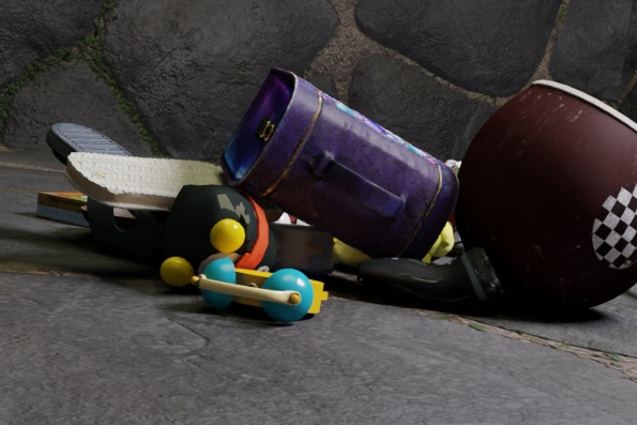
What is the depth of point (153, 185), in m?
0.961
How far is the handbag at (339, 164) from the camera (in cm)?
99.3
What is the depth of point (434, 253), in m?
1.156
